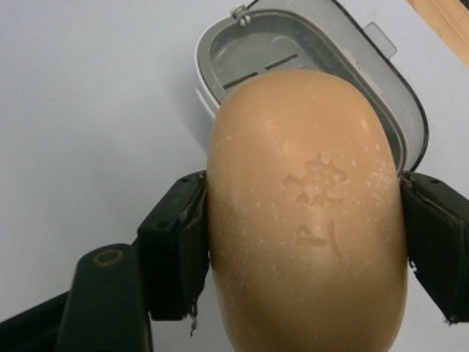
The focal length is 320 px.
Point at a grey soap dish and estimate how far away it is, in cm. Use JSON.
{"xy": [280, 34], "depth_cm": 19.0}
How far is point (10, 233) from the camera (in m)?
0.18
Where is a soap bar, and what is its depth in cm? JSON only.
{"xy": [307, 232], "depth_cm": 7.4}
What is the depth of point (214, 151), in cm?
8.9
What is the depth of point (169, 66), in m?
0.21
